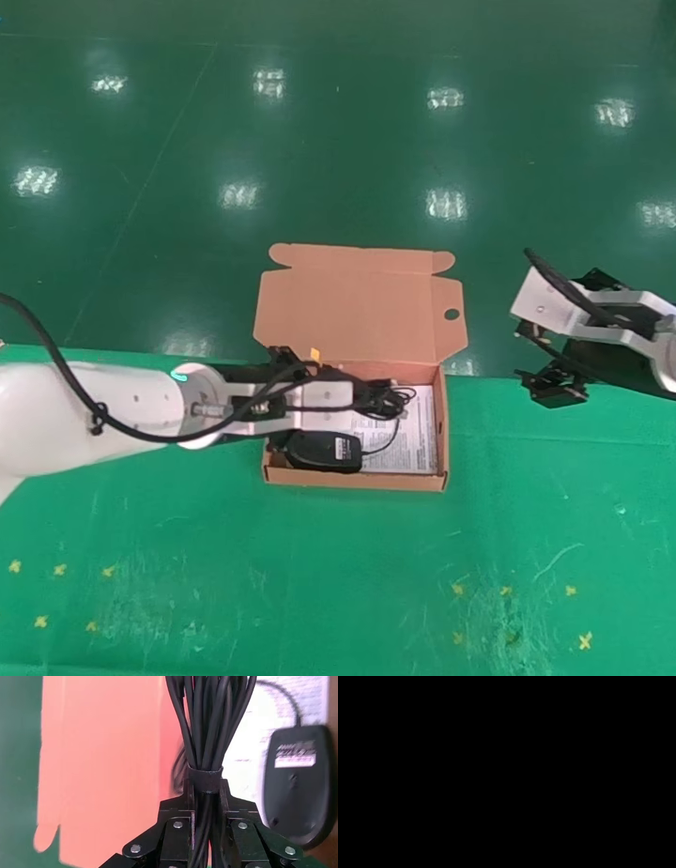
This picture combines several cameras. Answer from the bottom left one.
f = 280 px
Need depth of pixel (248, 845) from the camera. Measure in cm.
10.5 cm

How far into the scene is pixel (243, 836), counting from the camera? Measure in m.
0.110 m

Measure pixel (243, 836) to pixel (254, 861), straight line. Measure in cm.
1.5 cm

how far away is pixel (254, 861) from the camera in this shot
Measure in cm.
9.6 cm

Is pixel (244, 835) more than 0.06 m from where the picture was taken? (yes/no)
yes

